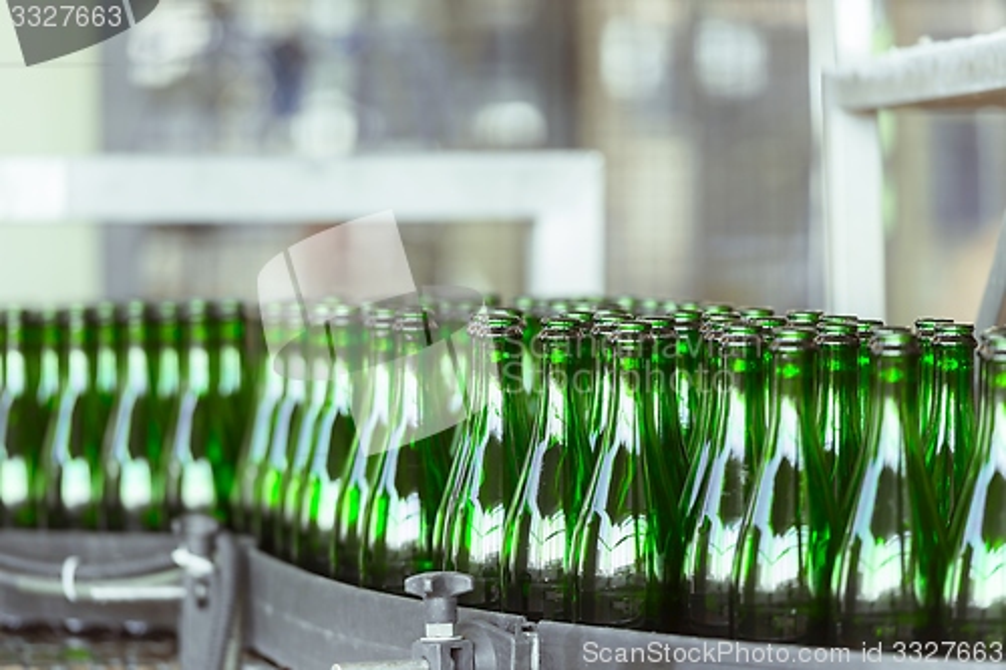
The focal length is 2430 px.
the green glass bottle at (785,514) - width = 0.05m
